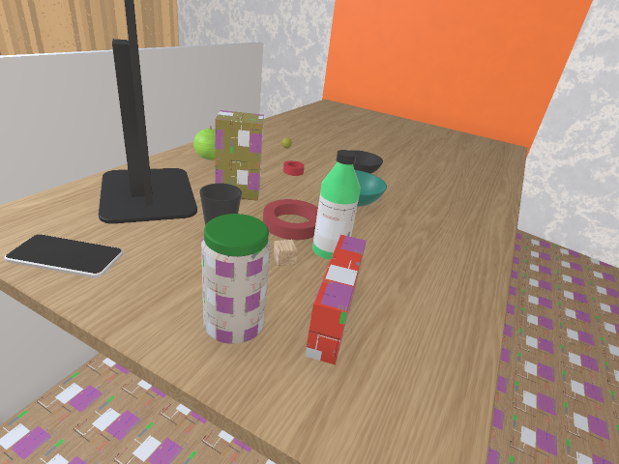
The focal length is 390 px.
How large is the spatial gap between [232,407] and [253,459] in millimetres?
990

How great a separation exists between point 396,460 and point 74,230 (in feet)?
1.951

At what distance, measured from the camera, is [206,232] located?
0.430 meters

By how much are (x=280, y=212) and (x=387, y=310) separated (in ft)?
1.010

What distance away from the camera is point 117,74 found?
646 millimetres

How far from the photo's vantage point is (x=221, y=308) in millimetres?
456

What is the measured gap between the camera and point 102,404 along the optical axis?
1344mm

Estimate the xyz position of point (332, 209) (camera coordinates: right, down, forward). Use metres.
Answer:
(0.036, -0.036, 0.628)

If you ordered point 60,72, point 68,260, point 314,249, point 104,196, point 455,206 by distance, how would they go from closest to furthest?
point 68,260
point 314,249
point 104,196
point 455,206
point 60,72

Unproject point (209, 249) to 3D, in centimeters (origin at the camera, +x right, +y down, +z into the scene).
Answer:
(-10.9, 2.0, 43.1)

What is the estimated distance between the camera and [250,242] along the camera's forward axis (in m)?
0.424

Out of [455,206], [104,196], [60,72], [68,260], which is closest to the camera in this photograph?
[68,260]

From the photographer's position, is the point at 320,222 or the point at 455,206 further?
the point at 455,206

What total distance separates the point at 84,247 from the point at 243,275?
1.074ft

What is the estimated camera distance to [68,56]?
3.459ft

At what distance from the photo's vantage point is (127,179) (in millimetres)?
822

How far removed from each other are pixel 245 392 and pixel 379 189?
572 mm

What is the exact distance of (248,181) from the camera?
0.806 metres

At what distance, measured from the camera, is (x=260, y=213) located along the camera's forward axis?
78.6 centimetres

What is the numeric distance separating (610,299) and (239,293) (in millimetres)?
2558

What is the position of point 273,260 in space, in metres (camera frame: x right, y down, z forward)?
(-0.060, 0.047, 0.654)

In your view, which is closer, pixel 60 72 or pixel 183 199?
pixel 183 199
